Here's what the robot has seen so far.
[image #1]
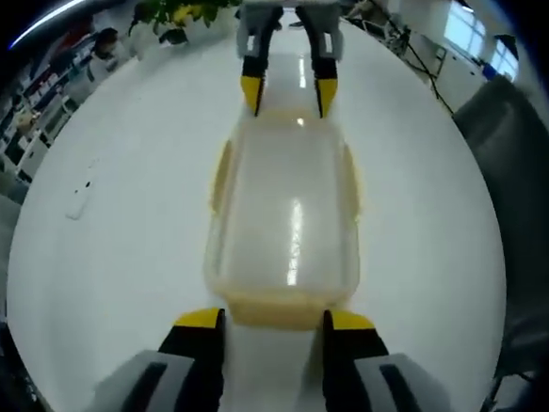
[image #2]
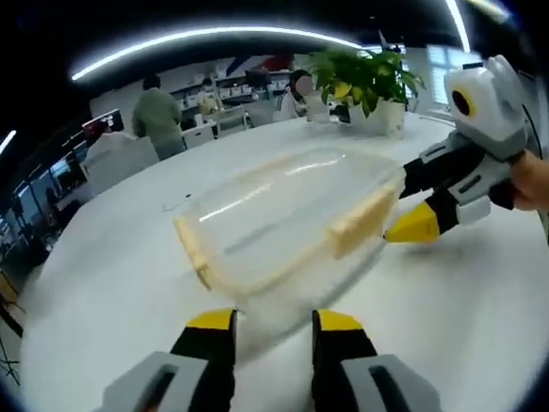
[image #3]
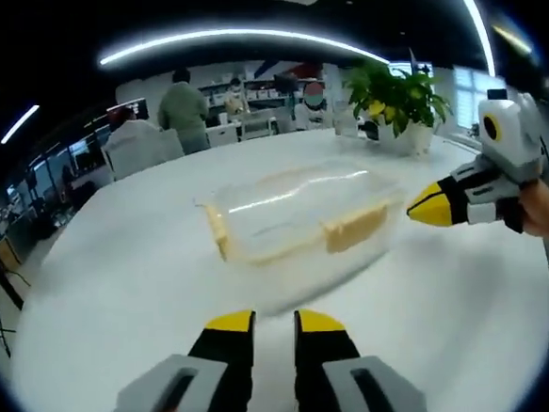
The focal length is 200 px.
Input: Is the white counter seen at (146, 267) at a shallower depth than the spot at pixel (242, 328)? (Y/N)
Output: N
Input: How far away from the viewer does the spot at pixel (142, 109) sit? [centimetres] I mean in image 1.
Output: around 27.7 centimeters
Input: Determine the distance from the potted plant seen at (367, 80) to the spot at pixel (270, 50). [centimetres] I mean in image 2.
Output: around 642.1 centimeters
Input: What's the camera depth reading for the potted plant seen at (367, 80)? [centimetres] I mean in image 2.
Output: around 44.2 centimeters
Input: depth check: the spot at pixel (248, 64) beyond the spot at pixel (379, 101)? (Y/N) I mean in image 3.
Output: Y
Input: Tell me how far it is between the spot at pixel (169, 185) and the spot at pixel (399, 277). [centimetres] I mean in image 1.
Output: around 23.0 centimeters
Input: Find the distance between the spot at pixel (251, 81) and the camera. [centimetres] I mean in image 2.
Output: around 390.4 centimeters
